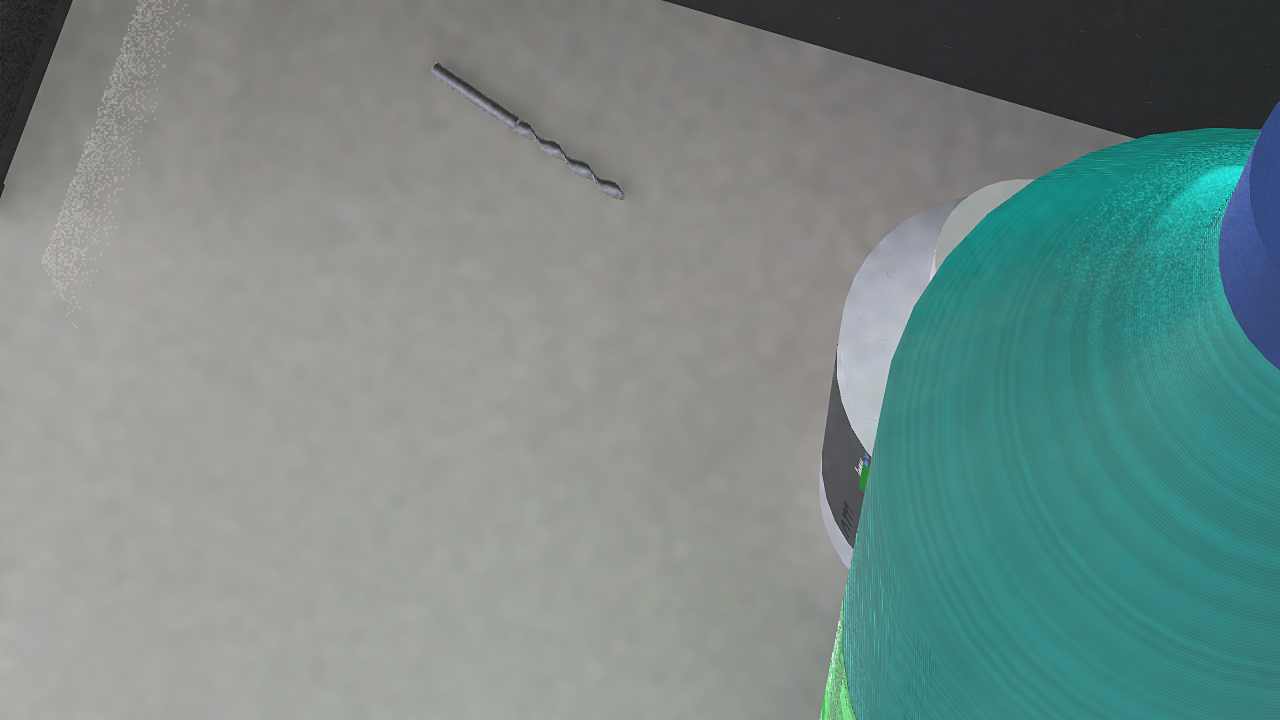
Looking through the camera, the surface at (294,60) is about 61 cm away.
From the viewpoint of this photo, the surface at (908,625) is 33 cm away.
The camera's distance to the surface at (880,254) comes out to 50 cm.
